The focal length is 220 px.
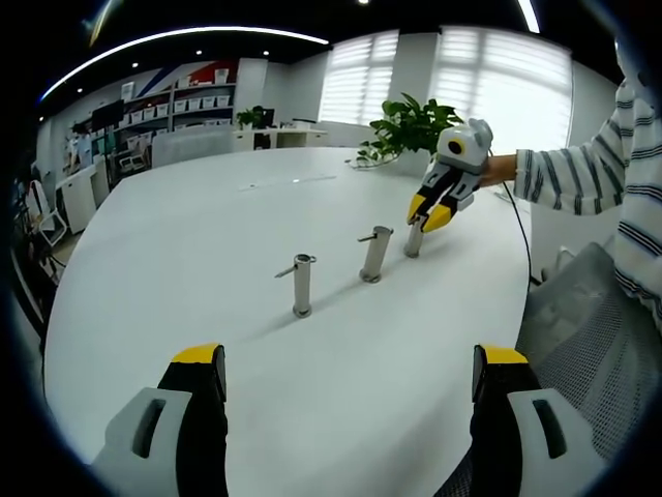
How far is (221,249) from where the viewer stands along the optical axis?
268 millimetres

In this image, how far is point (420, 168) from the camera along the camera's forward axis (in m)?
0.836

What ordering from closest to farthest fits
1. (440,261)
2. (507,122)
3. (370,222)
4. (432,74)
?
1. (440,261)
2. (370,222)
3. (507,122)
4. (432,74)

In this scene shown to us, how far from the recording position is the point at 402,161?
2.715 feet

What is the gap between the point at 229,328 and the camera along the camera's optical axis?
17.2 cm

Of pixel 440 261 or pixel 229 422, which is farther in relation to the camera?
pixel 440 261

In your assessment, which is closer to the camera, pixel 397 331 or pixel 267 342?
pixel 267 342

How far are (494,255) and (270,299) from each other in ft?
1.380

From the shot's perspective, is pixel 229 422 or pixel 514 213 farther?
pixel 514 213

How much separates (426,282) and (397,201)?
30.7 centimetres

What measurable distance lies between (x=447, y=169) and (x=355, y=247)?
0.194 metres

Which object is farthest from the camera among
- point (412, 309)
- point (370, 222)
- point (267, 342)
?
point (370, 222)

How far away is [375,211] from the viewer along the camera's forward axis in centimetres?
44.9

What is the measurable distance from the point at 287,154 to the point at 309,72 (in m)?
4.351

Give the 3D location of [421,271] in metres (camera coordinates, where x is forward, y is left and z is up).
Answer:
(0.292, -0.106, -0.026)

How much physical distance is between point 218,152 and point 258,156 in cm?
27.7

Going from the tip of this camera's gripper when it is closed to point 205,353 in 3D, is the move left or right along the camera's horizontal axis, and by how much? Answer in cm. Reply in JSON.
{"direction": "left", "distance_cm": 7.1}

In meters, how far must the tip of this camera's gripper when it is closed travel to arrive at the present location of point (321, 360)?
0.063

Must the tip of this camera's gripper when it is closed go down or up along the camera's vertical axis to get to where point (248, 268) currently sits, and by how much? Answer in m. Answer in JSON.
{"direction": "up", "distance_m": 0.040}

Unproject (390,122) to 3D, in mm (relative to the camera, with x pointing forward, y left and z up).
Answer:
(750, -179, 518)

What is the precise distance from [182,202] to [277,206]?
23.0 cm

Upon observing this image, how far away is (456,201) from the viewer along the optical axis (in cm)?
27.3

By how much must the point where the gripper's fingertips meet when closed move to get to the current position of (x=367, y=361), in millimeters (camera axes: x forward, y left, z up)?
(55, -16, -34)

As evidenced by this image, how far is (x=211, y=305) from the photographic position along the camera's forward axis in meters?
0.188

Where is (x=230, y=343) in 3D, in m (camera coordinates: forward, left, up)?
(0.161, 0.100, -0.078)

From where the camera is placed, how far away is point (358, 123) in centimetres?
312.6

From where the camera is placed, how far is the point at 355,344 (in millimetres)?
184
